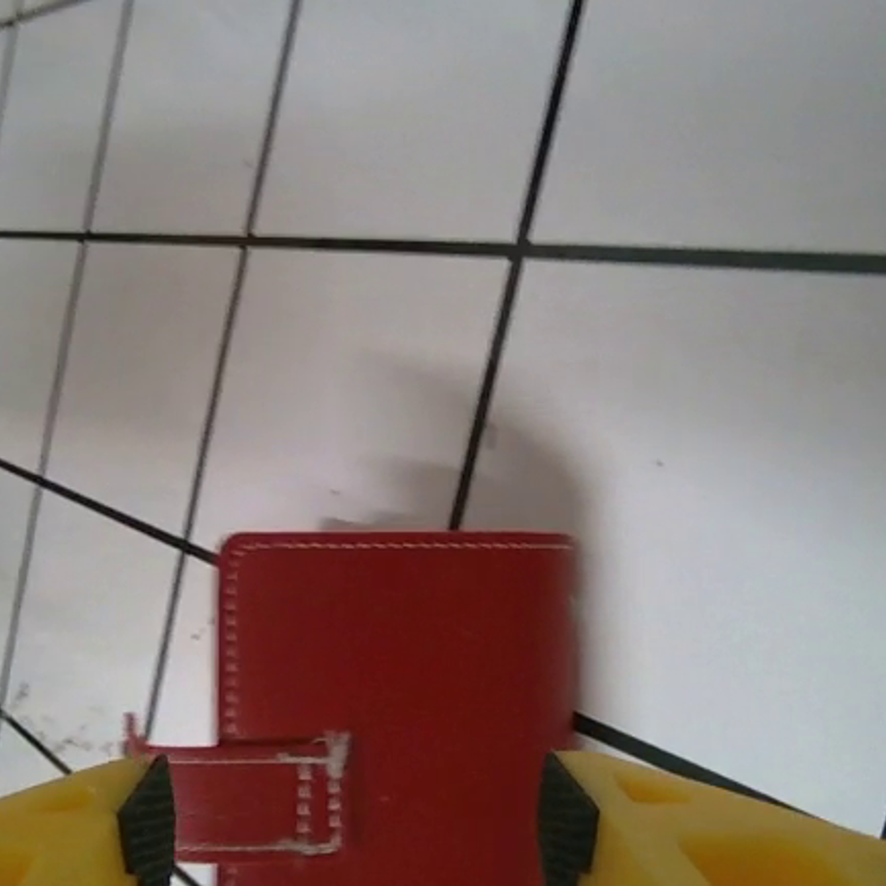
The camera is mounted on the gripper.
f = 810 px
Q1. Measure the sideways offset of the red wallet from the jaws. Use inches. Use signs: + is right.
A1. 0.4

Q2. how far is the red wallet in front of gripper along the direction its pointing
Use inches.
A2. 2.3

